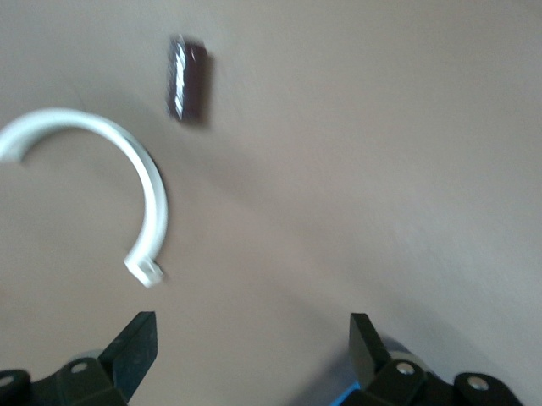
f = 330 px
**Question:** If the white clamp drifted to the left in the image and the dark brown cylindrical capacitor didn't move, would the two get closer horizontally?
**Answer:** no

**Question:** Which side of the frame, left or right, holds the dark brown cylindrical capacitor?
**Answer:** left

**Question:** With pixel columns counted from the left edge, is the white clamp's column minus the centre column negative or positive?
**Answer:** negative

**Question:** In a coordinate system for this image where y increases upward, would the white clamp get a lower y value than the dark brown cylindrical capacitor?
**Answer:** yes

